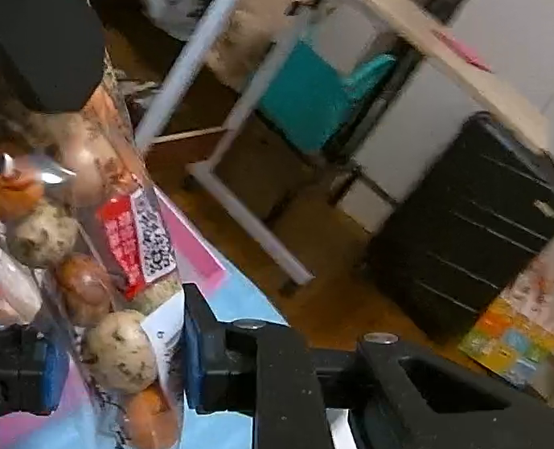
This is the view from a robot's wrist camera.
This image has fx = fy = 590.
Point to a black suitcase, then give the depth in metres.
(469, 219), 1.43 m
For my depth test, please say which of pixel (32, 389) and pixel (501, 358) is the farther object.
pixel (501, 358)
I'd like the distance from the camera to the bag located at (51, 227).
0.12 m
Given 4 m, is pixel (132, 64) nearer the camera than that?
yes
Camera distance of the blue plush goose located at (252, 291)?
This image doesn't seem to have a blue plush goose in it.
